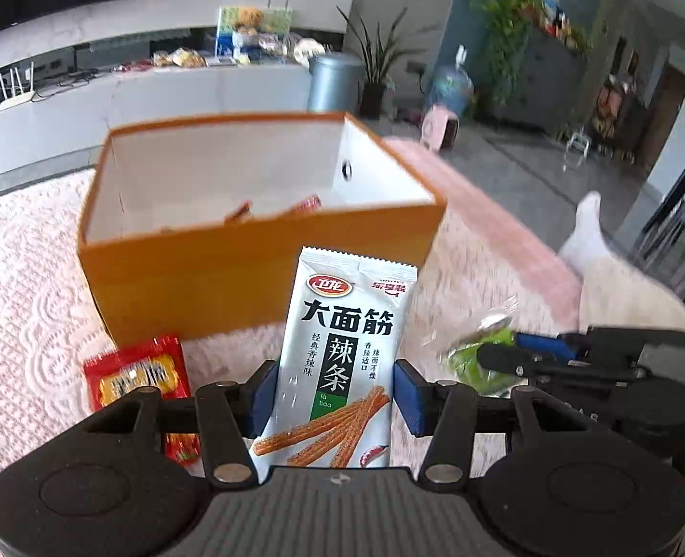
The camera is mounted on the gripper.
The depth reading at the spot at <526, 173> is 2.0 meters.
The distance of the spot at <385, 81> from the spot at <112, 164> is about 2.0 meters.
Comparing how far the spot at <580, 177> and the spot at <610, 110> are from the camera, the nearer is the spot at <580, 177>.
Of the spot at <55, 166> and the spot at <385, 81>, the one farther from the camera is the spot at <385, 81>.
